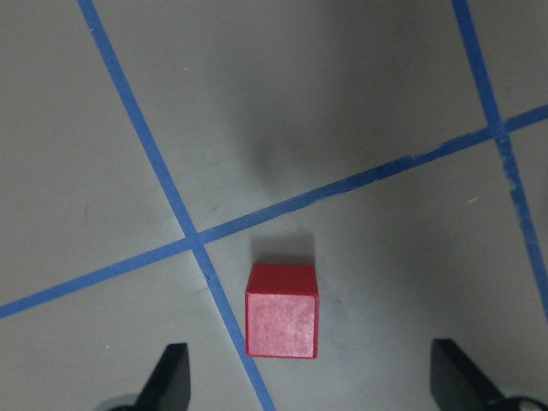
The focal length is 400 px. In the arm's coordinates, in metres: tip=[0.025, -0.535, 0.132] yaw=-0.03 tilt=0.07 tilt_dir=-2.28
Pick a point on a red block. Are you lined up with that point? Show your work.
Red block: pixel (282, 300)
Going straight down, the gripper lands at: (302, 248)
Offset right in the image ~ -0.013 m
Offset up in the image ~ -0.022 m
Image right, in the arm's axes = (cos(yaw), sin(yaw)) = (cos(-0.03), sin(-0.03)) = (1.000, -0.030)
Image up, in the arm's axes = (-sin(yaw), cos(yaw)) = (0.030, 1.000)
Move = offset right * image right + offset up * image up = -0.013 * (1.000, -0.030) + (-0.022) * (0.030, 1.000) = (-0.014, -0.022) m
Goal = tip + move = (0.025, -0.535) + (-0.014, -0.022) = (0.011, -0.557) m
Length of the move = sqrt((-0.014)**2 + (-0.022)**2) = 0.026 m
Lined up (within 0.02 m)? 0.026 >= 0.02, so no
